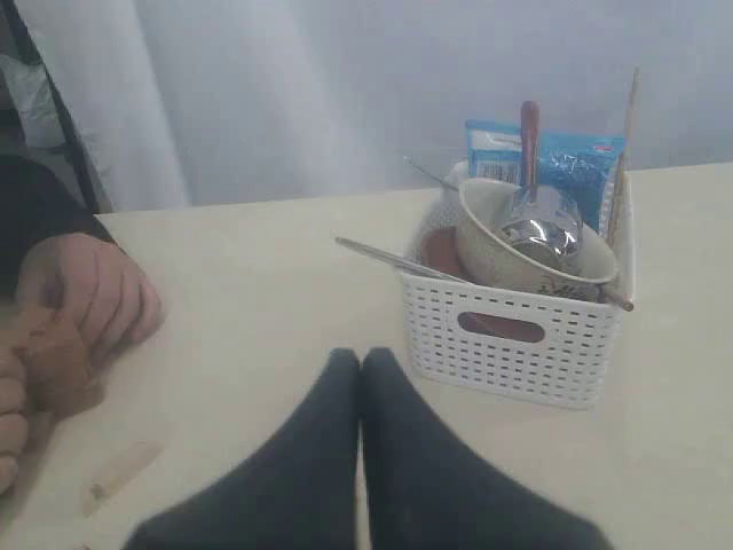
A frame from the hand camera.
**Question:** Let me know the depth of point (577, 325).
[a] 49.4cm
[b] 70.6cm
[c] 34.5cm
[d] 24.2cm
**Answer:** [c] 34.5cm

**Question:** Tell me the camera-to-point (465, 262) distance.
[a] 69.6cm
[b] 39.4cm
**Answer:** [b] 39.4cm

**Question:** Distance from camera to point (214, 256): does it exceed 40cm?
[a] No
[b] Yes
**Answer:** [b] Yes

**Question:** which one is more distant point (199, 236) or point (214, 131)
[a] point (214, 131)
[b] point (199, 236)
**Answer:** [a] point (214, 131)

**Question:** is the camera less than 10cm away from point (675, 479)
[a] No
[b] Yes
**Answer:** [a] No

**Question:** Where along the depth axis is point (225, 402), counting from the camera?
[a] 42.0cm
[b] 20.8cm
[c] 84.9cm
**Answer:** [a] 42.0cm

